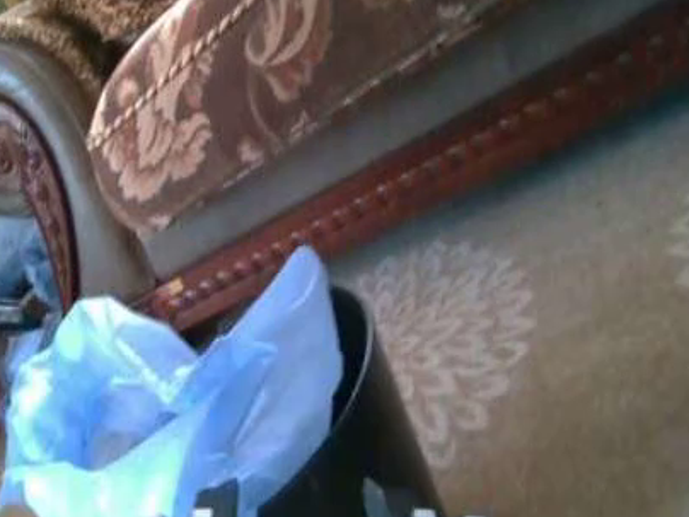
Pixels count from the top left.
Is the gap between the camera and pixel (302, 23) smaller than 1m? Yes
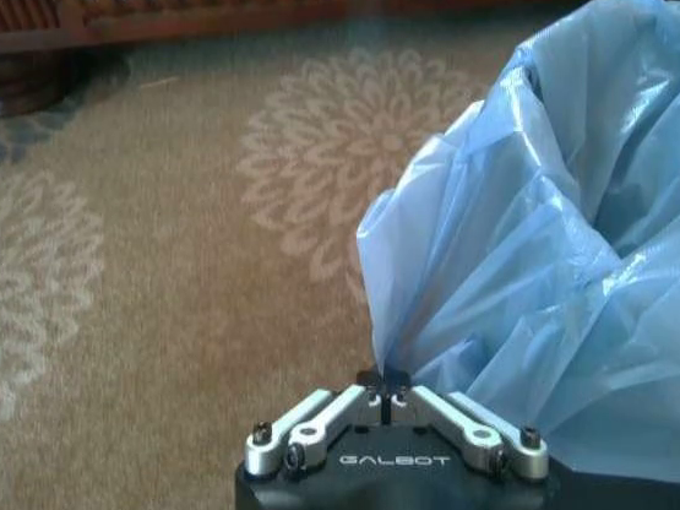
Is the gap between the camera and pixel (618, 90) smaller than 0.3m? Yes
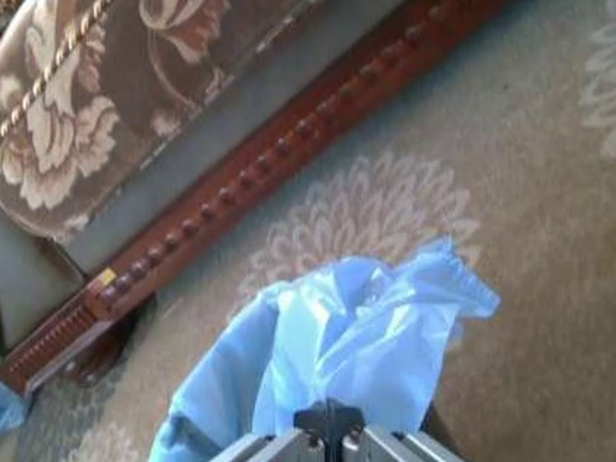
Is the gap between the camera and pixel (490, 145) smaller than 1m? Yes
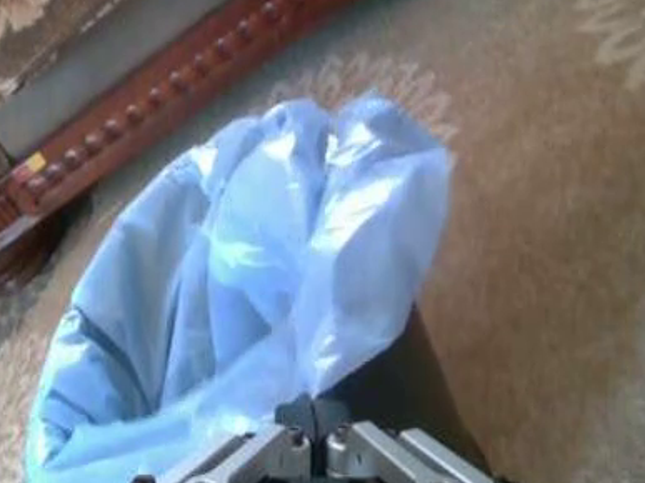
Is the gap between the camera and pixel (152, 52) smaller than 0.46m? No
